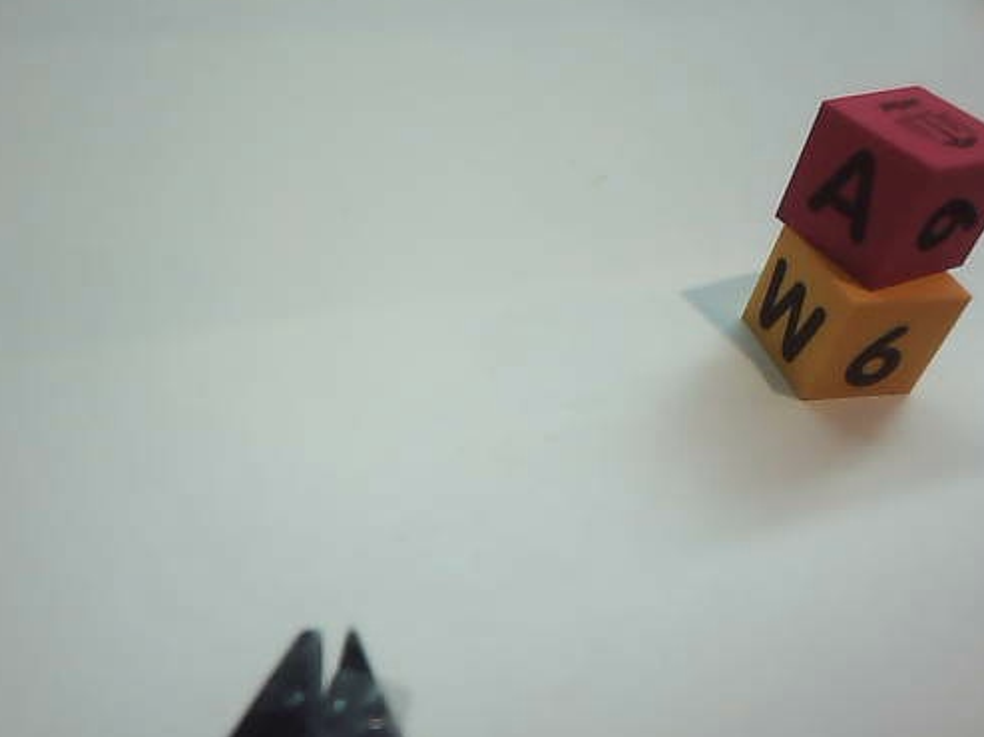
lateral correction for the red block seen at (903, 178): Right
finger-to-orange block seen at (841, 337) gap: 28.6 cm
the red block seen at (903, 178) depth along approach from the fingertips: 22.1 cm
